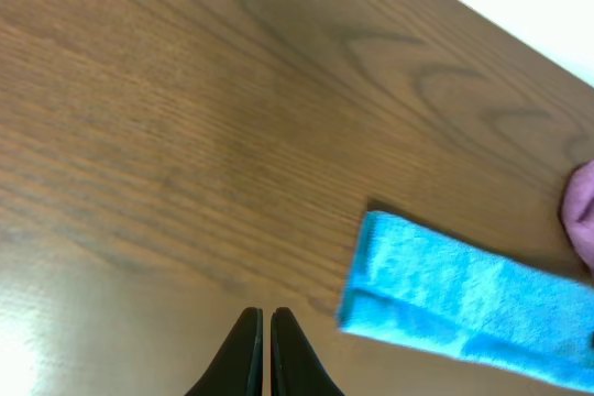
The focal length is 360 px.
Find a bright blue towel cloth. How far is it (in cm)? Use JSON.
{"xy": [443, 298], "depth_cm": 35.9}
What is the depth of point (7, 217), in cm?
24.0
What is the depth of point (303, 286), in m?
0.314
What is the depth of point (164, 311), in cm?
27.5
